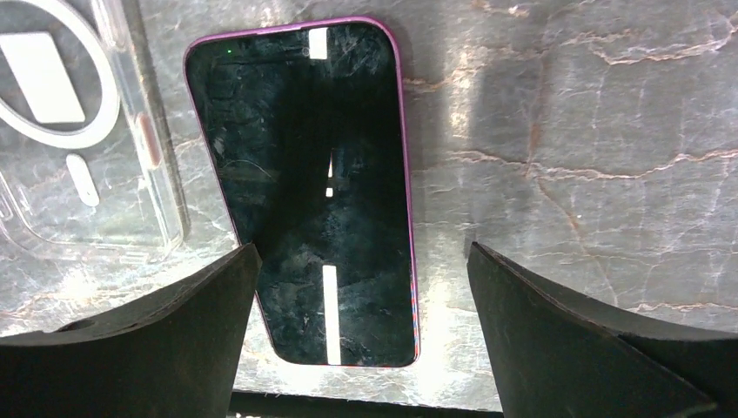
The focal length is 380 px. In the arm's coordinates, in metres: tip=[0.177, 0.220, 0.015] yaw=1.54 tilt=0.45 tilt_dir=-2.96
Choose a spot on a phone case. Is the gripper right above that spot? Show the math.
Phone case: at (88, 198)
Spot straight below the gripper: (362, 252)
Gap right in the image ≈ -0.116 m
Gap up in the image ≈ 0.018 m
Image right, in the arm's axes = (cos(yaw), sin(yaw)) = (cos(1.54), sin(1.54)) = (0.031, 1.000)
Image up, in the arm's axes = (-sin(yaw), cos(yaw)) = (-1.000, 0.031)
Move = gap right × image right + gap up × image up = -0.116 × (0.031, 1.000) + 0.018 × (-1.000, 0.031) = (-0.022, -0.115) m
Target = tip + move = (0.177, 0.220) + (-0.022, -0.115) = (0.155, 0.105) m
Distance to move = √((-0.022)² + (-0.115)²) = 0.117 m
Lined up (within 0.02 m)? 0.117 ≥ 0.02, so no
